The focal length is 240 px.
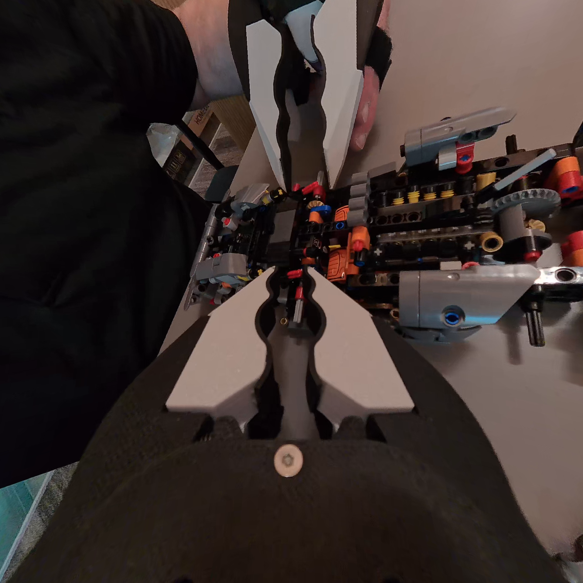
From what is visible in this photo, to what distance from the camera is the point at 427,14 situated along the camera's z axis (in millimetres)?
234

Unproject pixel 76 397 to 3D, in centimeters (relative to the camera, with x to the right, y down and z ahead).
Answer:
(-17.0, 8.4, 19.4)

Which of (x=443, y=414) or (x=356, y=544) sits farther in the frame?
(x=443, y=414)

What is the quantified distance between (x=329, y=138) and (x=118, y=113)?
0.223 metres

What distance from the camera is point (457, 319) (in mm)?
104

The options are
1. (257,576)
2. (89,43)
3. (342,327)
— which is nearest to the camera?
(257,576)

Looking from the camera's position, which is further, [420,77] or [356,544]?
[420,77]

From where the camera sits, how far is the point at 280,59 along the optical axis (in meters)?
0.155

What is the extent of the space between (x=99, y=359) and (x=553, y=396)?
0.287 metres

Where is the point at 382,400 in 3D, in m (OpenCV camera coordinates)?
(0.024, 0.029, 0.065)

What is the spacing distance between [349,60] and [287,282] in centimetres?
13.3

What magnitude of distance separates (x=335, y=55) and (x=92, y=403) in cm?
30.5

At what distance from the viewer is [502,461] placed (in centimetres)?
10.8

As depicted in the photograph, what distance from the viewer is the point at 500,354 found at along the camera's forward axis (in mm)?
121

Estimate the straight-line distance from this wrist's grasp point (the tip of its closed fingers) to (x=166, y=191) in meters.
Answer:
0.197

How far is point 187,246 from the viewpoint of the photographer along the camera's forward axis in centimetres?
25.8

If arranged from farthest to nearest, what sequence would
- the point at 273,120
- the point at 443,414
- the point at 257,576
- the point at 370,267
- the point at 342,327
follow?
the point at 273,120, the point at 370,267, the point at 342,327, the point at 443,414, the point at 257,576

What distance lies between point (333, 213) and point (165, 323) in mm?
187

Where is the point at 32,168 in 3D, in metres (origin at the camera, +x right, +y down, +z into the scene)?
(-0.190, -0.090, 0.180)

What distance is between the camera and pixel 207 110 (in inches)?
75.78

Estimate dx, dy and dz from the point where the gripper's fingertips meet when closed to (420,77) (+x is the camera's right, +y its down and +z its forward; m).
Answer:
(0.110, -0.169, 0.058)

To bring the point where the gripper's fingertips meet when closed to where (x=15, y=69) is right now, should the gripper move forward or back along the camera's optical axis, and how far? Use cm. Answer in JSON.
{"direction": "forward", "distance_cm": 3.2}

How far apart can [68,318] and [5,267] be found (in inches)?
1.87

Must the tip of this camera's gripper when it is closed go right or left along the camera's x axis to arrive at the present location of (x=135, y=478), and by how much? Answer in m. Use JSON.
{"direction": "left", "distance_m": 0.030}

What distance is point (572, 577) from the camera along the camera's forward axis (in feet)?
0.282

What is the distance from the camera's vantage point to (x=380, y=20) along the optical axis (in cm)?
16.5

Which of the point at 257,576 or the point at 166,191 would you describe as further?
the point at 166,191
